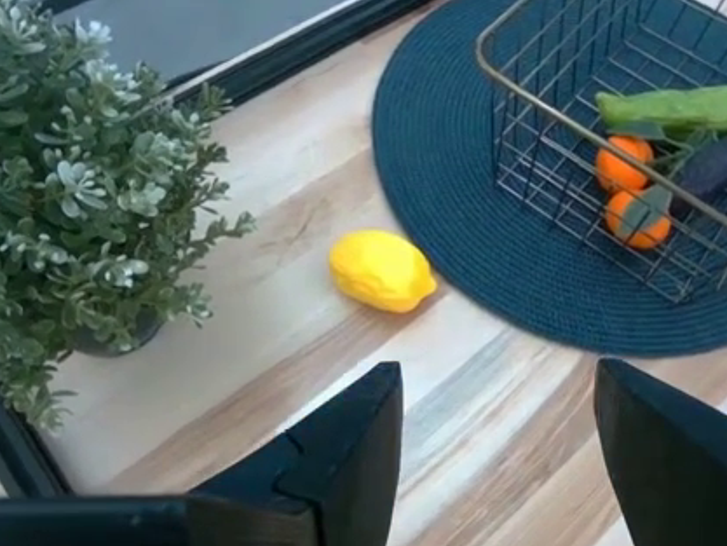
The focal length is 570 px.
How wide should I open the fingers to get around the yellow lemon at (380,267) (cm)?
Around 4.7 cm across.
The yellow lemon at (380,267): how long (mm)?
Somewhere around 69 mm.
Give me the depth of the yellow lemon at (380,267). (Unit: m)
It's about 0.348 m away.
